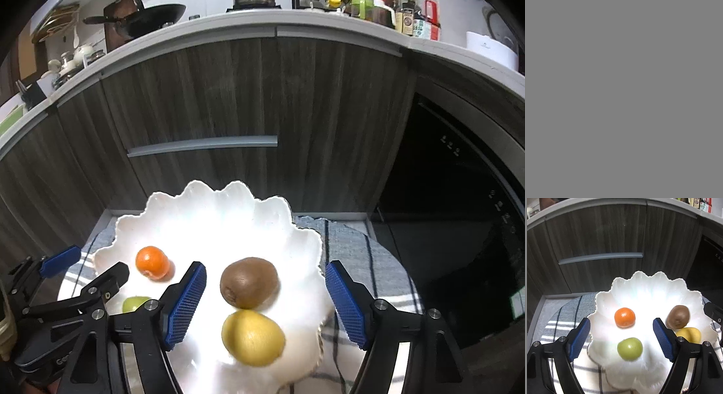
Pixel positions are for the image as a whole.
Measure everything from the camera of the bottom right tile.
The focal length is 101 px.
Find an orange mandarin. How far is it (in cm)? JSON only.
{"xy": [624, 317], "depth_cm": 20.0}
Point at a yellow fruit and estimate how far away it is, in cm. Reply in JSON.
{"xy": [690, 334], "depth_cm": 15.2}
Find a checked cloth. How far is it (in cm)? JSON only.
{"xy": [560, 325], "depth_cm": 22.9}
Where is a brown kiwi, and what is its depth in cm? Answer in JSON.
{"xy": [678, 316], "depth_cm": 17.8}
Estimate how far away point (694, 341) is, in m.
0.14
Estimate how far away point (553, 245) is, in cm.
48.3
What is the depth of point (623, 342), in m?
0.16
